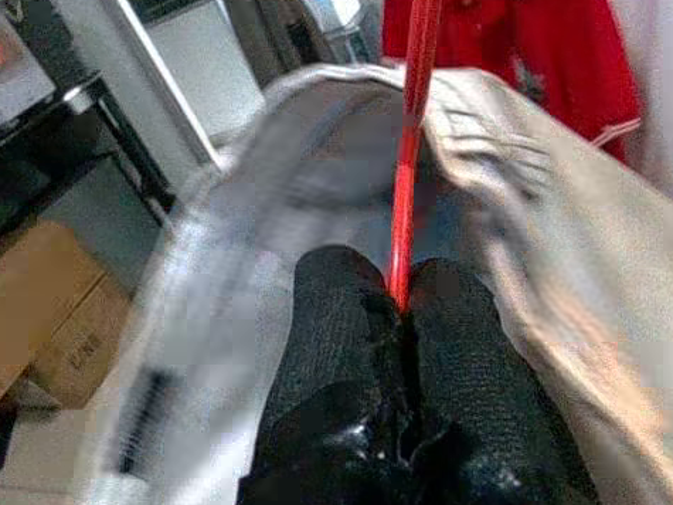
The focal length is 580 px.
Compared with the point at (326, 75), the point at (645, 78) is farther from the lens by 517 mm.
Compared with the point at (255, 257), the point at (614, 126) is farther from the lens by 446 mm.
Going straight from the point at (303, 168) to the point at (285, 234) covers 28 mm.
